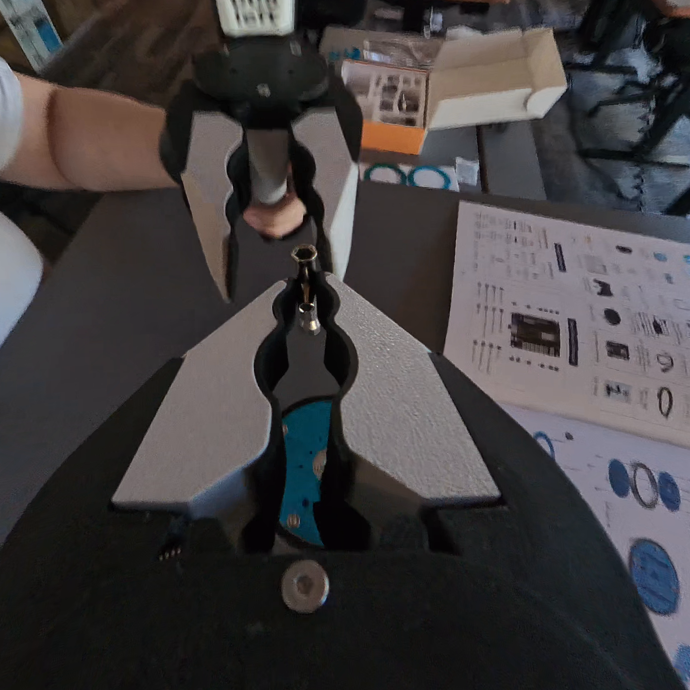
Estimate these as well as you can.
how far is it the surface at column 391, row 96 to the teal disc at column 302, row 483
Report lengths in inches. ~51.2 inches
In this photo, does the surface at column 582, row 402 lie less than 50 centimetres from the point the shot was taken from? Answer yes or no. Yes
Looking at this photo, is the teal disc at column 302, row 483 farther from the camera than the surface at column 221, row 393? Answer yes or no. Yes
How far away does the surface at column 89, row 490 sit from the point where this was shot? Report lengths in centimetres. ~6.4 centimetres
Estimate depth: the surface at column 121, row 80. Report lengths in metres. ~2.490 metres
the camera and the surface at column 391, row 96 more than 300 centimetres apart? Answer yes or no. No
